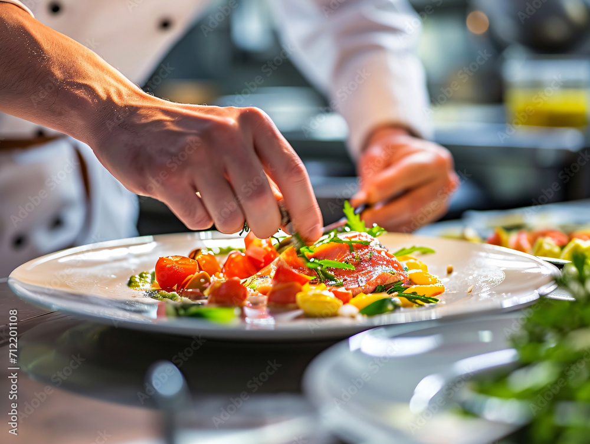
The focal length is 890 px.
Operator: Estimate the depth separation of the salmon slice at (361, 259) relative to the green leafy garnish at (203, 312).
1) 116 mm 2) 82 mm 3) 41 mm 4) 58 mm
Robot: 1) 116 mm
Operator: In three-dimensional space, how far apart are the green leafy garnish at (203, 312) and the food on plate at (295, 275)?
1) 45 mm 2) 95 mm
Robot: 2) 95 mm
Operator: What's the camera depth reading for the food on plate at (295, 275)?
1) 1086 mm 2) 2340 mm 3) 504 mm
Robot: 3) 504 mm
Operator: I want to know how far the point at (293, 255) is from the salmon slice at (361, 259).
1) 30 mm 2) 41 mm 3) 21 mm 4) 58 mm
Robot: 2) 41 mm
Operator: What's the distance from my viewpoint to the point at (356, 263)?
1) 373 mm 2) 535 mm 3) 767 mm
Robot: 2) 535 mm
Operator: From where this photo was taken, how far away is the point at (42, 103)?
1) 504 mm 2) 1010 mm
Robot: 1) 504 mm
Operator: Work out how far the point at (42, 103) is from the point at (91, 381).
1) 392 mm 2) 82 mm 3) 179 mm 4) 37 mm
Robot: 3) 179 mm
